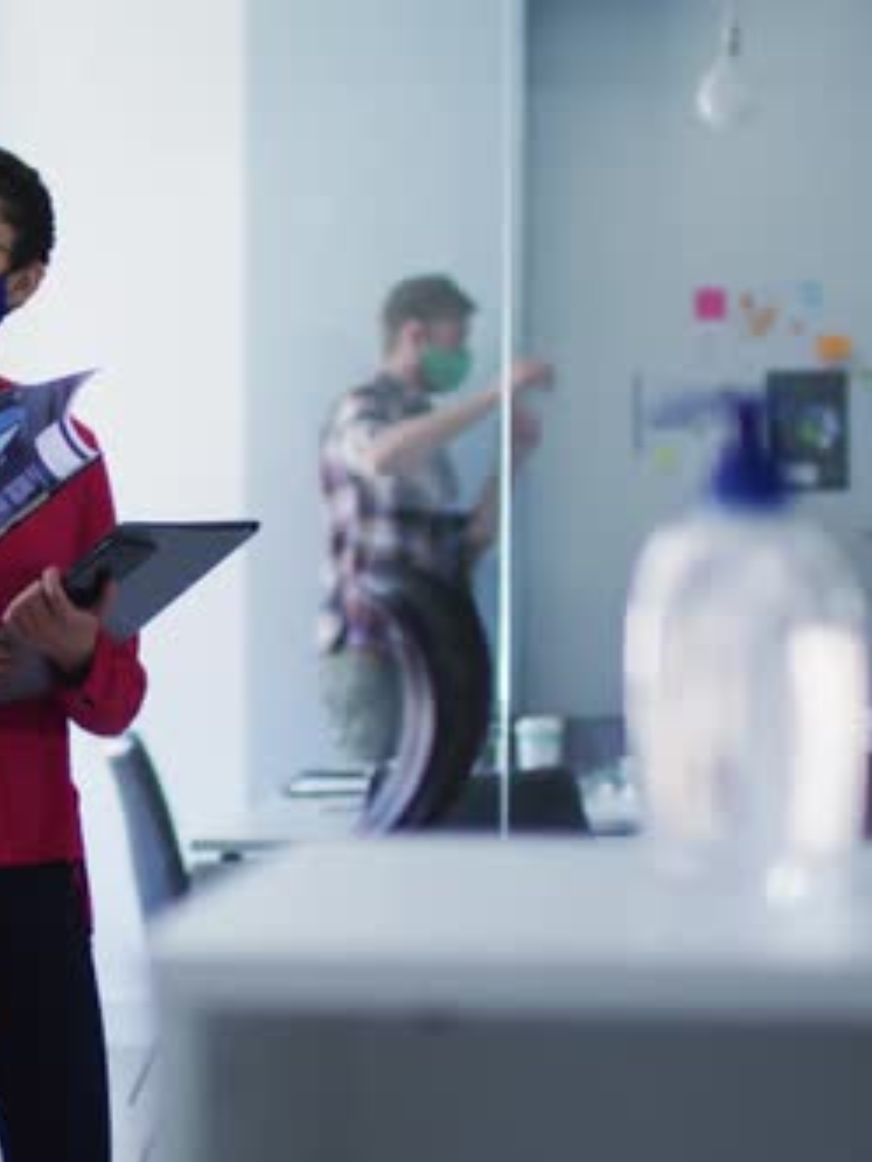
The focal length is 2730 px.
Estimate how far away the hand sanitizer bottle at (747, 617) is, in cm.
124.4
